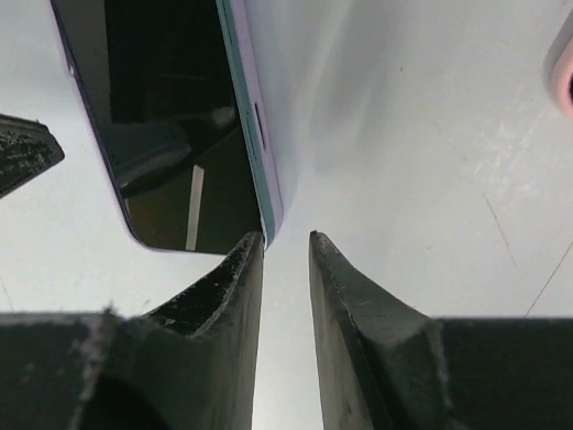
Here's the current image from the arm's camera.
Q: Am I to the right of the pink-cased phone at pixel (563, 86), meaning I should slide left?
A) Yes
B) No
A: B
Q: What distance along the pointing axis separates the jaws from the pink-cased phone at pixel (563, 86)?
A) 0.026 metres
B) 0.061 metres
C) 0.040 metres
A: A
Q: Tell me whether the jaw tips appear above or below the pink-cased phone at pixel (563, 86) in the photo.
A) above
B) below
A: B
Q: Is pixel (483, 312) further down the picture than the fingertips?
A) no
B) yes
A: B
